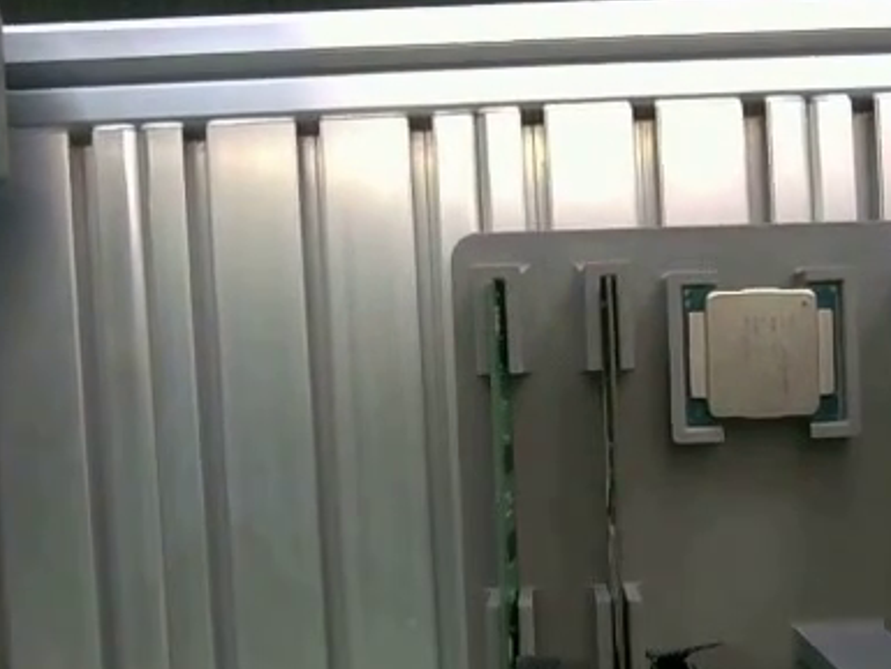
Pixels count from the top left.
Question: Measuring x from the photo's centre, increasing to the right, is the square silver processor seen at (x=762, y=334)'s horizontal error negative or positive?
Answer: positive

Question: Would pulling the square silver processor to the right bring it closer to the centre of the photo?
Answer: no

